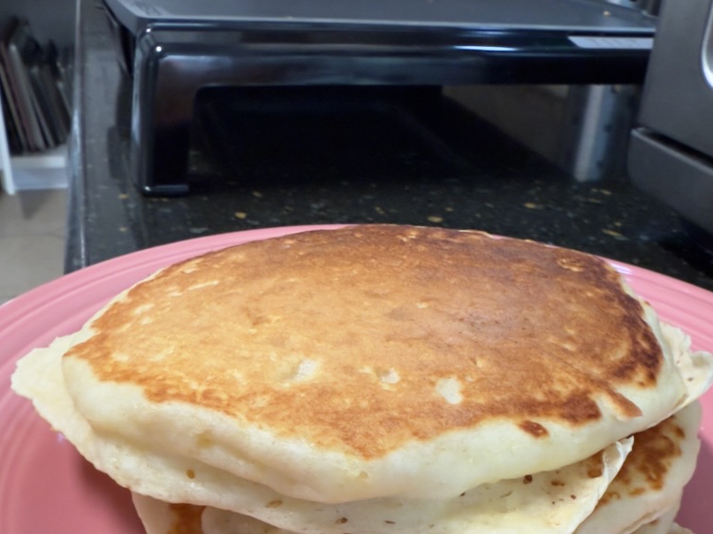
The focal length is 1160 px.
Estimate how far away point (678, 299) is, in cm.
33.1
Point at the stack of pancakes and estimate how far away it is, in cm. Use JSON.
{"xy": [398, 469], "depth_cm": 24.5}
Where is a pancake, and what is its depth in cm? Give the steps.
Pixel: (358, 367)
Edge pixels: (13, 384), (709, 361)
Size in the image = √((709 − 13)² + (384 − 361)²) = 696 px
Real size ≈ 15.8 cm
Depth = focal length × real size / size in the image = 1160 × 15.8 / 696 = 26.3 cm
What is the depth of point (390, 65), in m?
0.371
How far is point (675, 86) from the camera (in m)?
0.346
